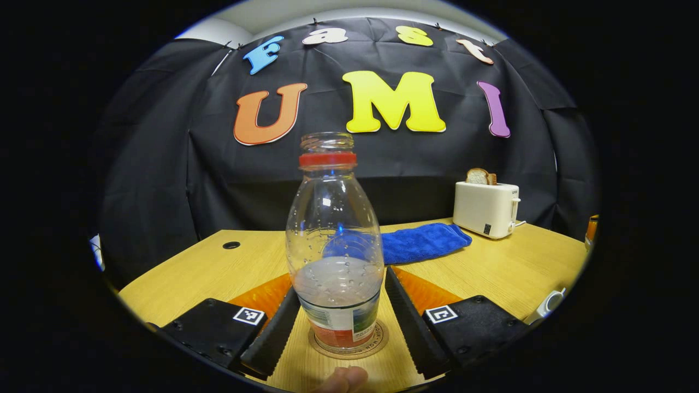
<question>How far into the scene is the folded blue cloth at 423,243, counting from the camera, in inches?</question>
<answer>Around 13.5 inches</answer>
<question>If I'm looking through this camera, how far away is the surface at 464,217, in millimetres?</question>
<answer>Around 437 millimetres</answer>
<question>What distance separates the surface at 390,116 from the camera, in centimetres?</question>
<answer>Around 48.3 centimetres</answer>
